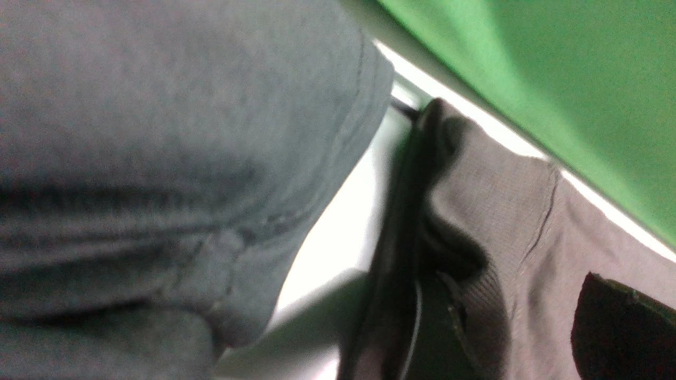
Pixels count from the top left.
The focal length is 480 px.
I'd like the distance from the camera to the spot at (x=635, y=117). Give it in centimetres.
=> From the lens, the spot at (x=635, y=117) is about 17.1 centimetres away.
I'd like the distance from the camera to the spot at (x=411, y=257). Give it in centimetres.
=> From the lens, the spot at (x=411, y=257) is about 12.9 centimetres away.
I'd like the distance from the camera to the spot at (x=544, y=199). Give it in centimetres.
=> From the lens, the spot at (x=544, y=199) is about 15.9 centimetres away.
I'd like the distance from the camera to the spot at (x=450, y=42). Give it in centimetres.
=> From the lens, the spot at (x=450, y=42) is about 14.0 centimetres away.
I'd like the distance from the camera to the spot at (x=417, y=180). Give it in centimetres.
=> From the lens, the spot at (x=417, y=180) is about 13.7 centimetres away.
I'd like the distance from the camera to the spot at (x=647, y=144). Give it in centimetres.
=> From the lens, the spot at (x=647, y=144) is about 18.5 centimetres away.
